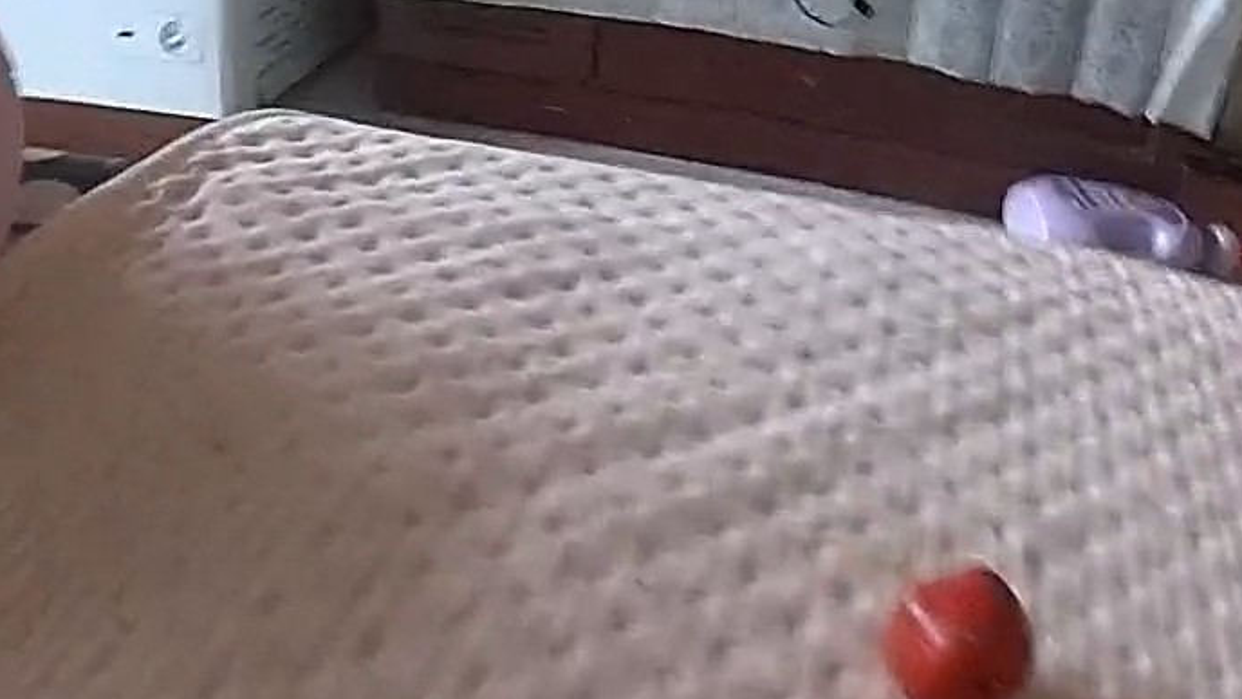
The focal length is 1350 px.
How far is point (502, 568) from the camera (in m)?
0.331
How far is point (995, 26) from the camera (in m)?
1.658
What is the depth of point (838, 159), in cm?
179.5
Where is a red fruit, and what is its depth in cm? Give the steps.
Pixel: (954, 649)
Opposite edges: (906, 698), (1012, 592)
Span in pixels = √((1012 - 906)² + (698 - 592)²) = 150 px
Physical span ≈ 3.4 cm
Distance from the camera = focal length × physical span / span in pixels = 1350 × 3.4 / 150 = 30.6 cm
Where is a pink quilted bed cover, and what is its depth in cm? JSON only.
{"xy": [322, 428], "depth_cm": 37.3}
